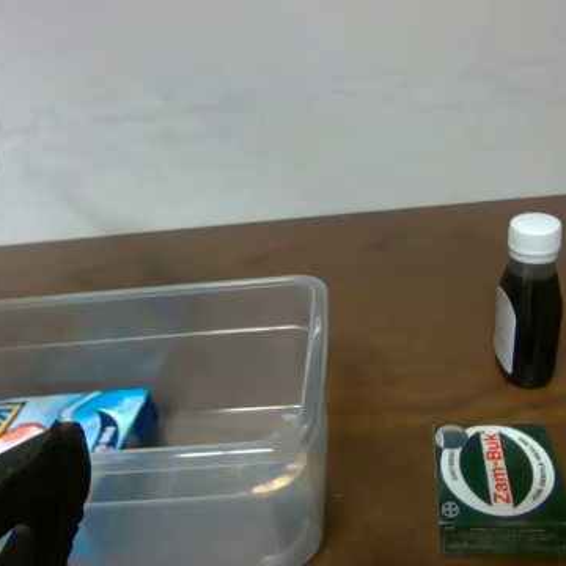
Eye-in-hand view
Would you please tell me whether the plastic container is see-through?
Yes, the plastic container is see-through.

Looking at the picture, what's the actual width of the white cap seen at (535, 239)? Round it.
Best guess: 3 cm.

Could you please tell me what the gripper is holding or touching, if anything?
Possibly the blue box; contact is unclear.

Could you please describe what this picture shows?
A clear plastic container with a blue box inside sits on a brown wooden surface beside a dark bottle with a white lid and a green Zam-Buk box, with part of a black gripper at the lower left.

